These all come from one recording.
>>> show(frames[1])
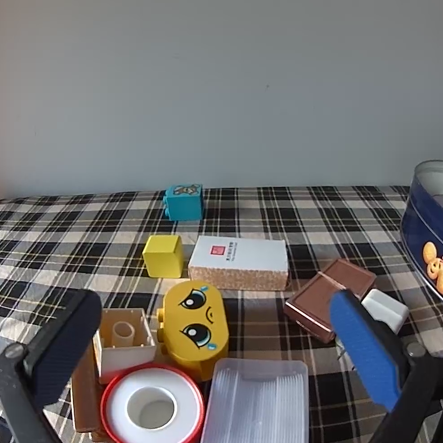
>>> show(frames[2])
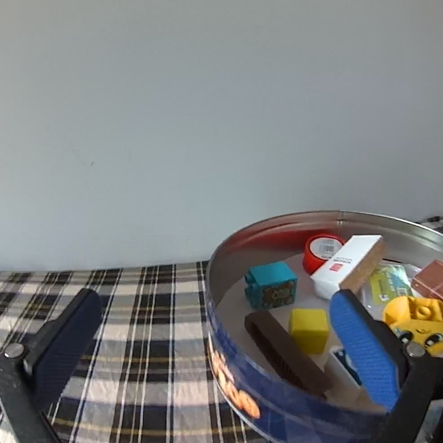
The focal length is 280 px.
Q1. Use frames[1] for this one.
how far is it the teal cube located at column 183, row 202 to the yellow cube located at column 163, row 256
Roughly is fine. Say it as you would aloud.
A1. nine centimetres

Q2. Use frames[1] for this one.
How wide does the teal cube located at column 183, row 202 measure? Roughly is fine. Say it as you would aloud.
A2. four centimetres

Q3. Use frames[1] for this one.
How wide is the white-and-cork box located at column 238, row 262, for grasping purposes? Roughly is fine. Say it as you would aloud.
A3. four centimetres

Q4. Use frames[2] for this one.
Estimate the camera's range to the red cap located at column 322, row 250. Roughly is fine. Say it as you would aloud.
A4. twenty-nine centimetres

